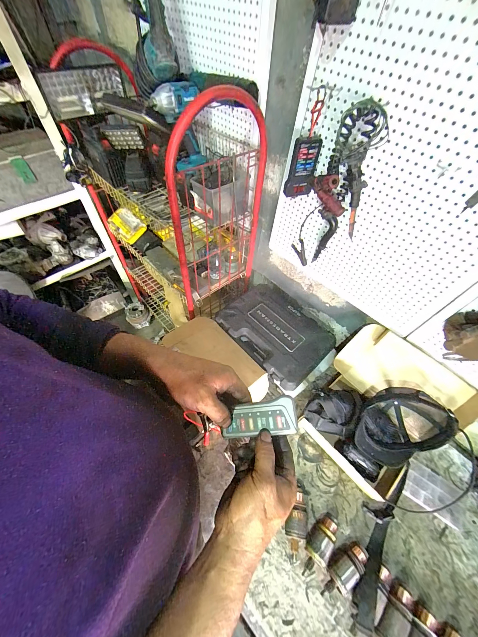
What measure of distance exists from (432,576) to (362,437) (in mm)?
341

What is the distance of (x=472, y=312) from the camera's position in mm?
498

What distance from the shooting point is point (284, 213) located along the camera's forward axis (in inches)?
28.16

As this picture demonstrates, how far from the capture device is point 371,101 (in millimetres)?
420

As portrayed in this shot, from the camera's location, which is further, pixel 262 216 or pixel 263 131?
pixel 262 216

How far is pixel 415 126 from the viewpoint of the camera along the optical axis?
0.412m

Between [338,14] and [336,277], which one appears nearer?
[338,14]

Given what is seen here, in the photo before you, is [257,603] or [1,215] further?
[1,215]

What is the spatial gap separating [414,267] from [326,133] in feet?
1.160

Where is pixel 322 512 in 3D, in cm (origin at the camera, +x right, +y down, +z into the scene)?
(22.1, 51.5, 63.3)

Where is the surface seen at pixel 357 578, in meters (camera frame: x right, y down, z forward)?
(0.270, 0.592, 0.542)

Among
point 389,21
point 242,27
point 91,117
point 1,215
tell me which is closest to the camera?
point 389,21

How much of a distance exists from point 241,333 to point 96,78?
84.2 centimetres

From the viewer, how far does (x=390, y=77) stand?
0.402 meters

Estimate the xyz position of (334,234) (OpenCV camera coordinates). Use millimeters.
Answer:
(249, -220, 620)

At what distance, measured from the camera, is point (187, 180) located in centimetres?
70.3

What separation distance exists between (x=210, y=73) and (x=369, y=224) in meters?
0.568

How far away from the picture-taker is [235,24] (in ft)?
1.679

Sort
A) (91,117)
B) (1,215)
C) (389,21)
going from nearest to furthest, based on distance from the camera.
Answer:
(389,21) < (91,117) < (1,215)

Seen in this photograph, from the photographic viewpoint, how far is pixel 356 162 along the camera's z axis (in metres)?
0.457

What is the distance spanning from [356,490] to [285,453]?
52.2cm

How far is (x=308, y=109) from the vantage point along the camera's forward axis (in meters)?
0.517

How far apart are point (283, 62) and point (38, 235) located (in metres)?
1.211
